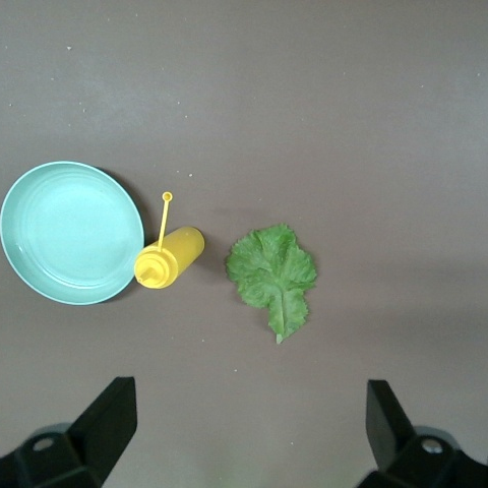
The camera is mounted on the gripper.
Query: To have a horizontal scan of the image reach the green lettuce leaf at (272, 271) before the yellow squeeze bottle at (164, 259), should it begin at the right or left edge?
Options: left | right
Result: right
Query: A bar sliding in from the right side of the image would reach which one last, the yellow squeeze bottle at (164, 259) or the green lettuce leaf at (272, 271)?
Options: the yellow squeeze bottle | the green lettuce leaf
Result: the yellow squeeze bottle
